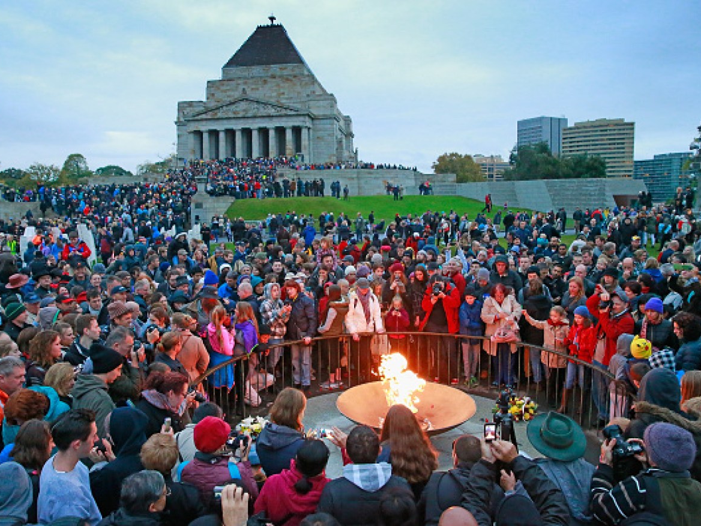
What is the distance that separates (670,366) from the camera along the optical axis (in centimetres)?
697

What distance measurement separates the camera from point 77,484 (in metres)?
4.10

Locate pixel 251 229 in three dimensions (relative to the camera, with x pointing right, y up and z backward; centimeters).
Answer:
(-473, 162, -2607)

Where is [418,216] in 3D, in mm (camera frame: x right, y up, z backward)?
(4482, 3069, -36174)

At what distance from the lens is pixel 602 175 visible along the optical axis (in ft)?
225

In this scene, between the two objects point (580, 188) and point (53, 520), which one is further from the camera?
point (580, 188)

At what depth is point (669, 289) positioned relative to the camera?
11.5 meters

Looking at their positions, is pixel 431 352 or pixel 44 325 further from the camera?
pixel 431 352

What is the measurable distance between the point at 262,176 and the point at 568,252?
38085 mm

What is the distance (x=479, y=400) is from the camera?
31.8ft

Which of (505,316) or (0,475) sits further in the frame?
(505,316)

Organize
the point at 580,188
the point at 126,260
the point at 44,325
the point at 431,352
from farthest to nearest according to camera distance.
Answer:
the point at 580,188 → the point at 126,260 → the point at 431,352 → the point at 44,325

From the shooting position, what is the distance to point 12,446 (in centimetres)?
458

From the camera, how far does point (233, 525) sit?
4091mm

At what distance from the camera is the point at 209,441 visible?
14.3 feet

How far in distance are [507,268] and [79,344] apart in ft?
27.3

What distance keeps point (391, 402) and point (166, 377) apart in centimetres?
372

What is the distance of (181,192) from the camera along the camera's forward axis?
39.8 metres

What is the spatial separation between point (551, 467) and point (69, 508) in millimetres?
3651

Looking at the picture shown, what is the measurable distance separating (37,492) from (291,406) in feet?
6.93

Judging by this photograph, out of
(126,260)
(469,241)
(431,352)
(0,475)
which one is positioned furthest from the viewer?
(469,241)

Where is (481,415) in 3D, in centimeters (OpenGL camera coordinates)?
(215, -250, -904)

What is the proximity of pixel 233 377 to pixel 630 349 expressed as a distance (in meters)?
5.99
